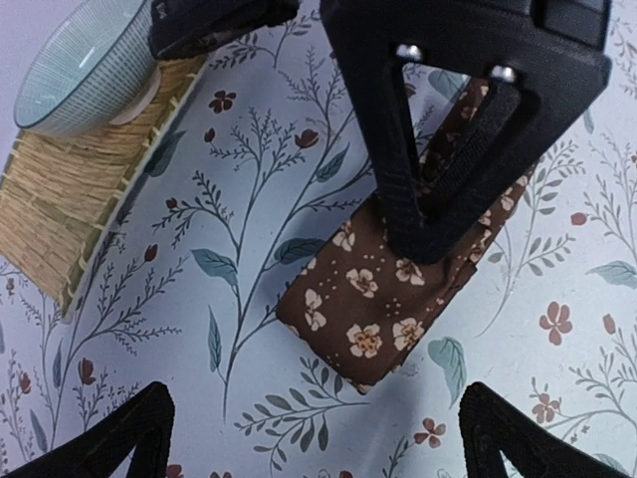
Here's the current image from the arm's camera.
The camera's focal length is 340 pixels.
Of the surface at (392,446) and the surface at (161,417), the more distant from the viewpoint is the surface at (392,446).
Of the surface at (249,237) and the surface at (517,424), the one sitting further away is the surface at (249,237).
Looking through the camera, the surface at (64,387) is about 14.9 cm away.
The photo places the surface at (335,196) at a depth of 14.8 cm.
